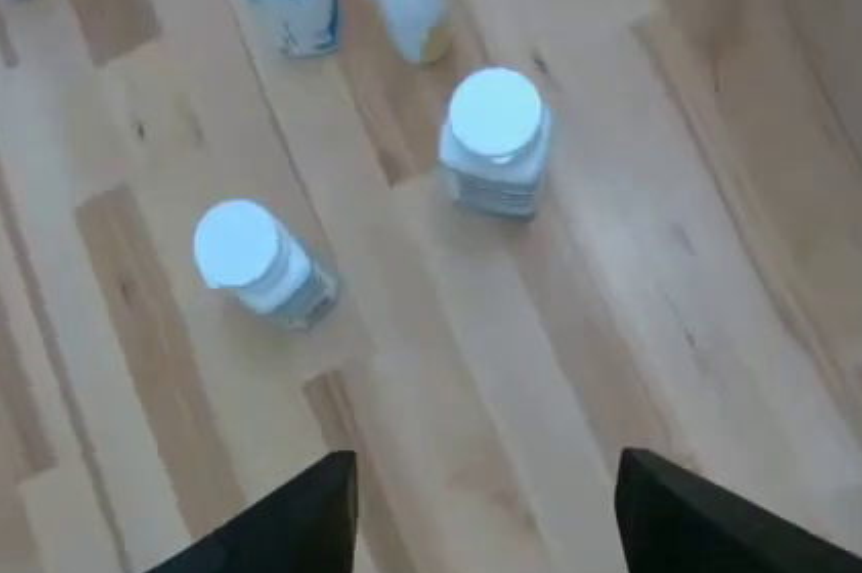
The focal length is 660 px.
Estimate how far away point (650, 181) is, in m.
0.352
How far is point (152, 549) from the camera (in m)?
0.368
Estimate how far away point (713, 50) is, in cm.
35.3
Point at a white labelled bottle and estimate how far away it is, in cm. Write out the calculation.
Pixel: (412, 41)
Opposite edges: (388, 29), (449, 29)
Size in pixels = 449 − 388 = 61 px
Actual size ≈ 3.2 cm
Distance = focal length × actual size ÷ size in pixels = 660 × 3.2 ÷ 61 = 34.6 cm
